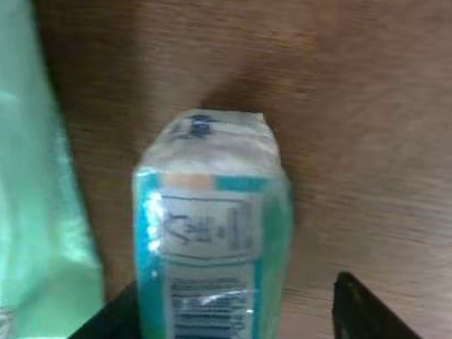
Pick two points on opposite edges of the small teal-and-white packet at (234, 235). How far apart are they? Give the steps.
Real size ≈ 3.0 cm
Edges: (135, 235), (291, 235)
Size in pixels = 291 - 135 = 156 px
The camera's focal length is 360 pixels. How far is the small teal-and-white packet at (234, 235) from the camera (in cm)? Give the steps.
Distance from the camera = focal length × real size / size in pixels = 360 × 3.0 / 156 = 6.9 cm
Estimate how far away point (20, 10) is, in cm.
9.1
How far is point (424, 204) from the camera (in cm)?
10.3
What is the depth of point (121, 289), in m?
0.133
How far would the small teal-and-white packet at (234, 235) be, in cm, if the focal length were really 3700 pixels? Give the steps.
Distance from the camera = focal length × real size / size in pixels = 3700 × 3.0 / 156 = 71.2 cm
